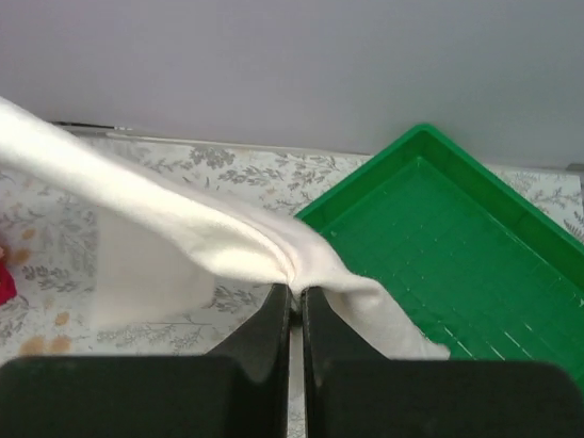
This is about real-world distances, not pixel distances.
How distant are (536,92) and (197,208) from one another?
1.705 ft

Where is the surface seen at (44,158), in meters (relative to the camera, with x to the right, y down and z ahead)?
(-0.089, -0.022, 0.151)

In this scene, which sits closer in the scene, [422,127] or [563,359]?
[563,359]

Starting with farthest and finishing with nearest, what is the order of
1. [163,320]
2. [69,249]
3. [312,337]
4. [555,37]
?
1. [69,249]
2. [163,320]
3. [555,37]
4. [312,337]

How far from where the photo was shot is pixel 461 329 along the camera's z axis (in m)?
0.51

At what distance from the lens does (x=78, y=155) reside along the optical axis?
0.15 m

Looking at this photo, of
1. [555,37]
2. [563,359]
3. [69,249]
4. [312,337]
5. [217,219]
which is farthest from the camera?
[69,249]

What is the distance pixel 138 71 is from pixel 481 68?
47.6 centimetres

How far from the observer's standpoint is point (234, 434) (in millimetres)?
40

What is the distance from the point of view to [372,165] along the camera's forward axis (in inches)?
22.61

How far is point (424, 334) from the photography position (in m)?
0.52

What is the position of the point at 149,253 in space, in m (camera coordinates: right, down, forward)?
(-0.212, 0.051, 0.628)

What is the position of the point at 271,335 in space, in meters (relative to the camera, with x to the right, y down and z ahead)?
(-0.004, 0.025, 0.089)

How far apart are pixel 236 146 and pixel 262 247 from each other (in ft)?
1.94

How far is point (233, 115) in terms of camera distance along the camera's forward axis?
67.0 cm

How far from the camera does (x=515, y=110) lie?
1.765 feet

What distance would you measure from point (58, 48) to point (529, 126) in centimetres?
67.8

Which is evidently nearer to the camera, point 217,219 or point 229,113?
point 217,219

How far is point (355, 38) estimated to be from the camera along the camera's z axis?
49.7 centimetres

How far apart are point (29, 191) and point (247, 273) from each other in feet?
2.41

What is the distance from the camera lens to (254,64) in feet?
1.86

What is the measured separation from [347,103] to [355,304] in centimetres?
48.9

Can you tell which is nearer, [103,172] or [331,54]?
[103,172]
